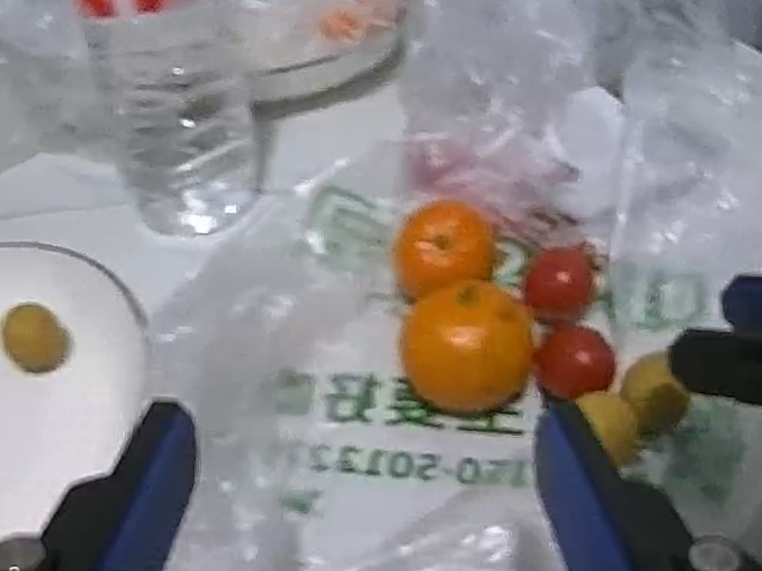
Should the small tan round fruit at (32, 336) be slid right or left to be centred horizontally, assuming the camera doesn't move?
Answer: right
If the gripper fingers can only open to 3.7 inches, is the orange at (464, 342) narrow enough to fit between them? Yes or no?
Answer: yes
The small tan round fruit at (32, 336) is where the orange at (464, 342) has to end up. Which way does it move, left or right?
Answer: left
